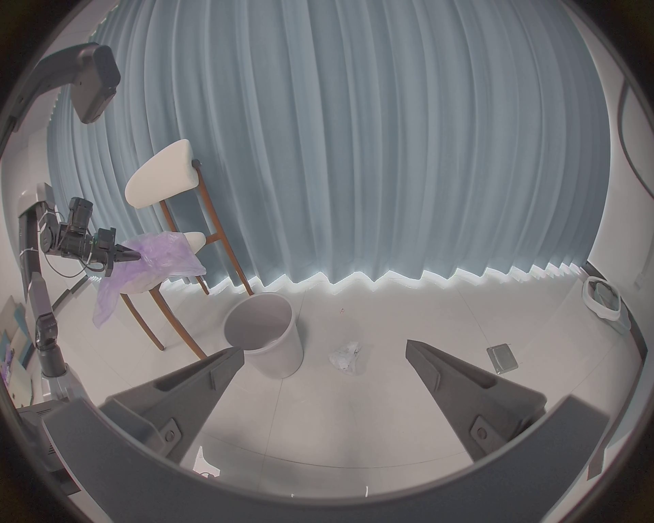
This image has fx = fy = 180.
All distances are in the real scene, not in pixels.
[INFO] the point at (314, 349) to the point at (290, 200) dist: 60 cm
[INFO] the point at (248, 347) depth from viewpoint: 60 cm
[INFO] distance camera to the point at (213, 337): 64 cm
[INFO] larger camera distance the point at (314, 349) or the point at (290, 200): the point at (290, 200)
